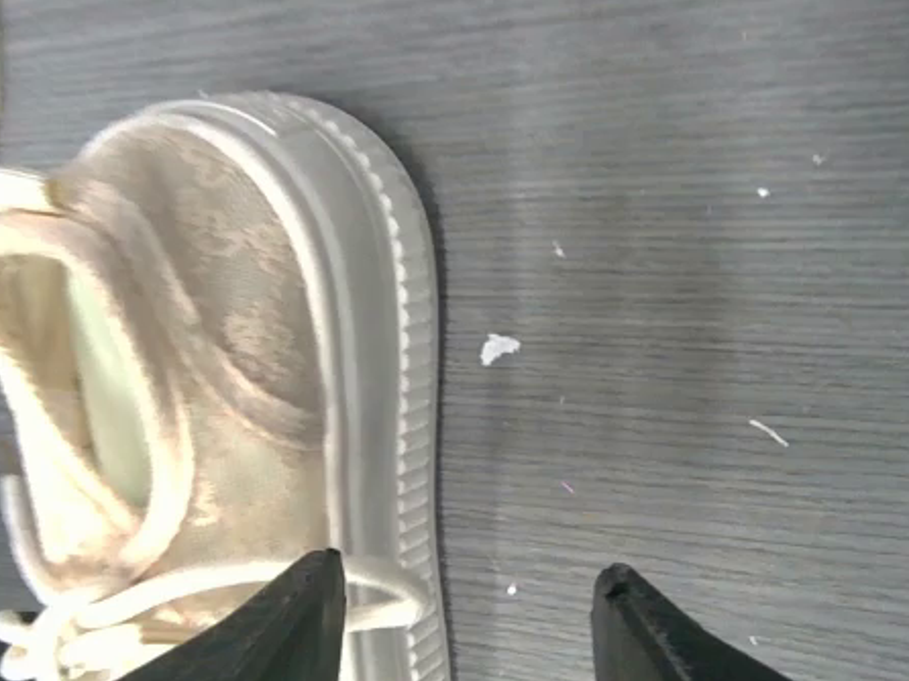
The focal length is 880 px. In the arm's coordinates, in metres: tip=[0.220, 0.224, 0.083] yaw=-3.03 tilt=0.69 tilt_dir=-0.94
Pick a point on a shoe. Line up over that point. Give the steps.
Shoe: at (196, 276)
Going straight down, the gripper lands at: (581, 473)
Offset right in the picture ≈ -0.055 m
Offset up in the picture ≈ 0.048 m
Picture right, in the arm's axes = (cos(yaw), sin(yaw)) = (cos(-3.03), sin(-3.03)) = (-0.994, -0.111)
Picture up, in the arm's axes = (-sin(yaw), cos(yaw)) = (0.111, -0.994)
Move = offset right × picture right + offset up × picture up = -0.055 × (-0.994, -0.111) + 0.048 × (0.111, -0.994) = (0.060, -0.042) m
Goal = tip + move = (0.220, 0.224) + (0.060, -0.042) = (0.280, 0.182) m
Distance to move = √(0.060² + (-0.042)²) = 0.073 m
Lined up before the move (within 0.02 m)? 0.073 ≥ 0.02, so no
